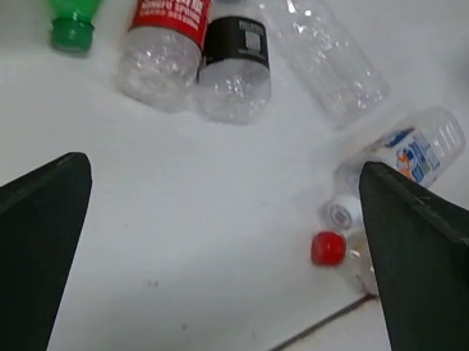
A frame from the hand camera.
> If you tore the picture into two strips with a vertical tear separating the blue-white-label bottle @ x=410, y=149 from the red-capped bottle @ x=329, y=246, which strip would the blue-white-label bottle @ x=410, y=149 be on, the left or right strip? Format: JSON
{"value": "right"}
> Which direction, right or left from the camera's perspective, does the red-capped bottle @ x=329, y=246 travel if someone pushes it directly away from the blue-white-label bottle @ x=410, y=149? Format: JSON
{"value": "left"}
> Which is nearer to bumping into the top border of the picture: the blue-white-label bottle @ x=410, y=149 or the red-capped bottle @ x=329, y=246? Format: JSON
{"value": "the blue-white-label bottle"}
